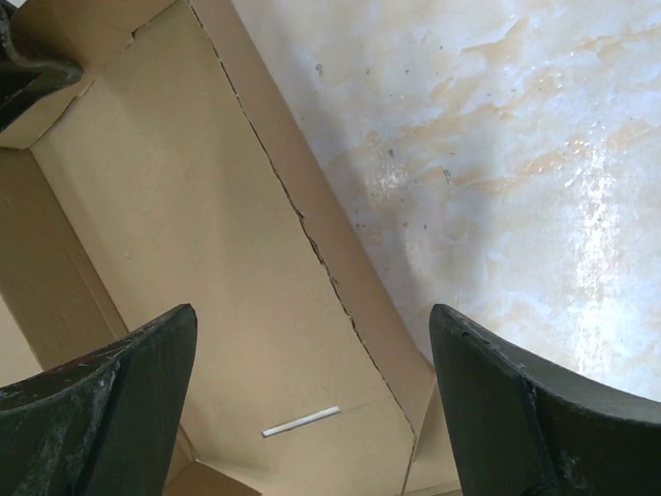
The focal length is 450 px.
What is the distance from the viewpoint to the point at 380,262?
23.9 centimetres

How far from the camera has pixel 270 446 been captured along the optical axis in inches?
11.32

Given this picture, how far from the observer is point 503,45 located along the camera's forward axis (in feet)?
0.657

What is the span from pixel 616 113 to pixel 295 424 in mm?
237

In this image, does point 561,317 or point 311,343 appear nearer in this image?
point 561,317

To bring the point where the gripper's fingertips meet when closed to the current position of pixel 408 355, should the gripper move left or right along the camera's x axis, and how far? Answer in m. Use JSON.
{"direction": "right", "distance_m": 0.046}

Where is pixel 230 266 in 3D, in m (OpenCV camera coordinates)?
(-0.060, 0.011, 0.269)

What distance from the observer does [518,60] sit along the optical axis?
0.199 meters

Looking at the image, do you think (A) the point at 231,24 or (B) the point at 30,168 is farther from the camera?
(B) the point at 30,168

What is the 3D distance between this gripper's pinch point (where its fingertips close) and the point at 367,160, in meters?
0.108

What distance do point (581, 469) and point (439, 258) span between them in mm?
168

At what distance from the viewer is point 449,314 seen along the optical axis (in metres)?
0.130

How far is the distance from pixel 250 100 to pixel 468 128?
103 millimetres

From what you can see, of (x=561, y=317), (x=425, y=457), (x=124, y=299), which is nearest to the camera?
(x=561, y=317)

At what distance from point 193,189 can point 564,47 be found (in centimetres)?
20.4

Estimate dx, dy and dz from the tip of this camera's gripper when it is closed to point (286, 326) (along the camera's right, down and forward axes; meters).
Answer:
(-0.020, 0.025, 0.117)

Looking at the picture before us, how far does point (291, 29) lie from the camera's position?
0.229 meters

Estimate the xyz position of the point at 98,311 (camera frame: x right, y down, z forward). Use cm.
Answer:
(-15.7, 4.3, 29.8)

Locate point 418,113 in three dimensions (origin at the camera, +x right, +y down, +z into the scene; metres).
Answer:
(0.043, -0.065, 0.218)

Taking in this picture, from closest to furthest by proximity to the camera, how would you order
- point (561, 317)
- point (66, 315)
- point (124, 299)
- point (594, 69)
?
point (594, 69) < point (561, 317) < point (66, 315) < point (124, 299)

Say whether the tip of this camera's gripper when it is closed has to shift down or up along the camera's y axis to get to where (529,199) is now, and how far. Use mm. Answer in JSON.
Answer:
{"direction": "up", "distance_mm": 44}

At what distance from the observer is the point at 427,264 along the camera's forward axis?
0.758 ft

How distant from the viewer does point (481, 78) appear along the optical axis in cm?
20.6

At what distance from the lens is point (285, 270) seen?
0.846ft

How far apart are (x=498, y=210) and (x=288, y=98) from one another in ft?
0.399

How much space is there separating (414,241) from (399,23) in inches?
4.16

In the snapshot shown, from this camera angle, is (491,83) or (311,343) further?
(311,343)
